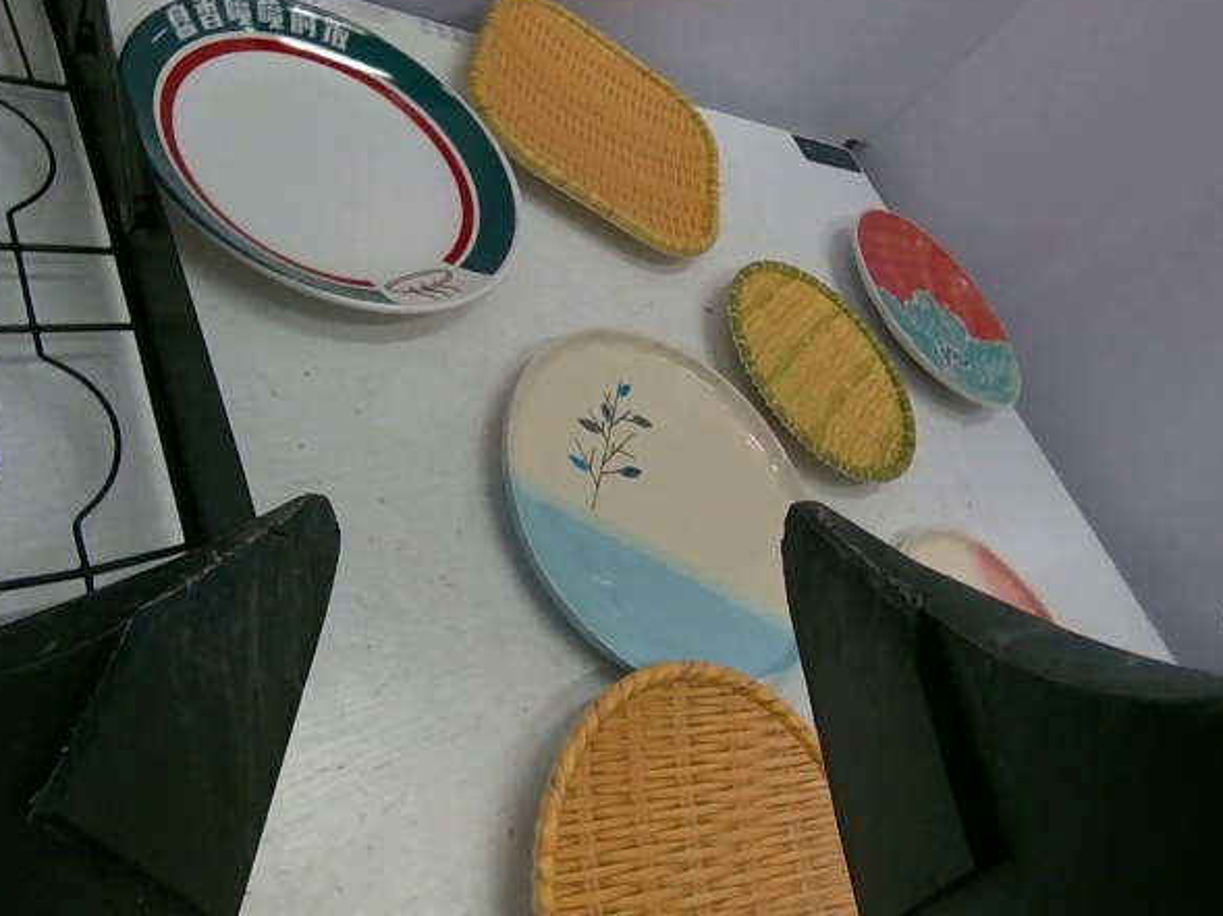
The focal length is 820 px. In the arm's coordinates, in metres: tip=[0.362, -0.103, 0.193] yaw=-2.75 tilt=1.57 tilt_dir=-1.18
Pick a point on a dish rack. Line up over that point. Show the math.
Dish rack: at (34, 356)
Where the gripper would land: (275, 763)
Offset right in the picture ≈ -0.118 m
Offset up in the picture ≈ 0.116 m
Picture right, in the arm's axes = (cos(yaw), sin(yaw)) = (cos(-2.75), sin(-2.75)) = (-0.924, -0.382)
Picture up, in the arm's axes = (-sin(yaw), cos(yaw)) = (0.382, -0.924)
Move = offset right × picture right + offset up × picture up = -0.118 × (-0.924, -0.382) + 0.116 × (0.382, -0.924) = (0.153, -0.062) m
New position = tip + move = (0.362, -0.103) + (0.153, -0.062) = (0.515, -0.165) m
Distance to move = √(0.153² + (-0.062)²) = 0.165 m
Lined up before the move (within 0.02 m)? 0.165 ≥ 0.02, so no
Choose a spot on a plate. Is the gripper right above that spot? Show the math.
Plate: at (343, 173)
Where the gripper would land: (275, 763)
Offset right in the picture ≈ -0.040 m, after correcting for the viewing angle (in raw pixels, the point is right of the landing spot)
Offset up in the picture ≈ 0.287 m
Picture right, in the arm's axes = (cos(yaw), sin(yaw)) = (cos(-2.75), sin(-2.75)) = (-0.924, -0.382)
Picture up, in the arm's axes = (-sin(yaw), cos(yaw)) = (0.382, -0.924)
Move = offset right × picture right + offset up × picture up = -0.040 × (-0.924, -0.382) + 0.287 × (0.382, -0.924) = (0.147, -0.250) m
New position = tip + move = (0.362, -0.103) + (0.147, -0.250) = (0.509, -0.353) m
Distance to move = √(0.147² + (-0.250)²) = 0.290 m
Lined up (within 0.02 m)? 0.290 ≥ 0.02, so no
